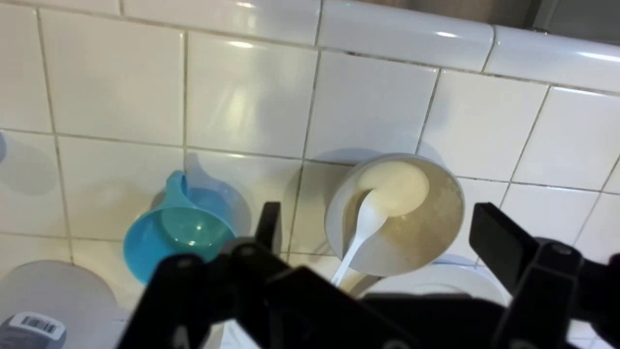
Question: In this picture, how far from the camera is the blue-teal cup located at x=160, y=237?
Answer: About 34.2 cm from the camera.

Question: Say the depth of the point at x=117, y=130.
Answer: Looks like 32.6 cm.

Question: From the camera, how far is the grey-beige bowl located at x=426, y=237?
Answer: I'd estimate 34.2 cm.

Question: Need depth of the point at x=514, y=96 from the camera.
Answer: The point at x=514, y=96 sits about 34.3 cm away.

